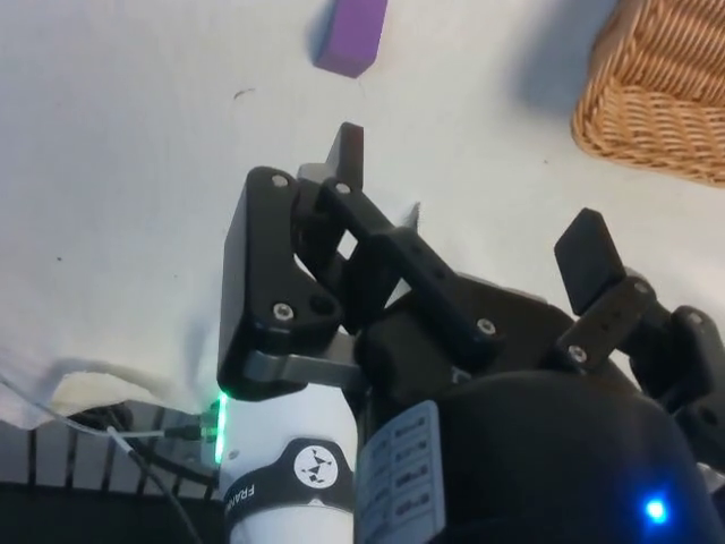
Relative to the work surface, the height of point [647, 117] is 3 cm.
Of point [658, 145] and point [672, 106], point [658, 145] is higher.
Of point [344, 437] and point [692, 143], point [692, 143] is lower.
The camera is 41 cm above the work surface.
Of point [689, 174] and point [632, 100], point [632, 100] is lower.
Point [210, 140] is 0 cm above the work surface.
